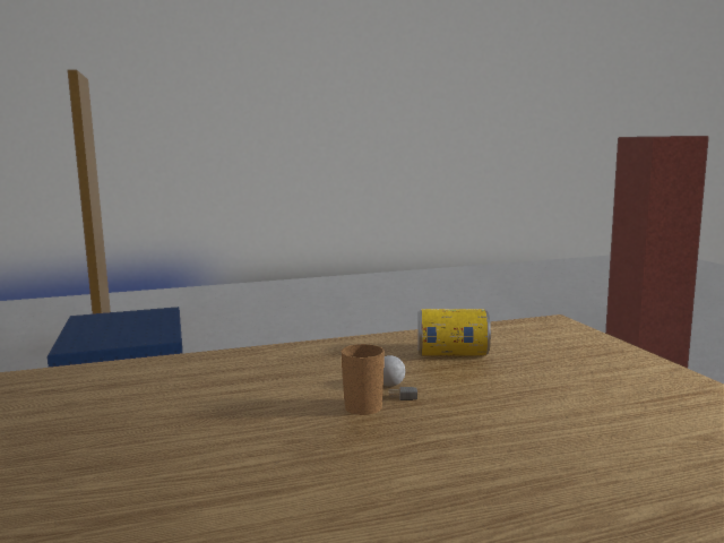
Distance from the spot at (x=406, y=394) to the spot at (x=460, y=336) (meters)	0.178
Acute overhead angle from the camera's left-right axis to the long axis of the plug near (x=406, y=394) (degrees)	2
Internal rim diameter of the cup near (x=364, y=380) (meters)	0.052
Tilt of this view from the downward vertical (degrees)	79
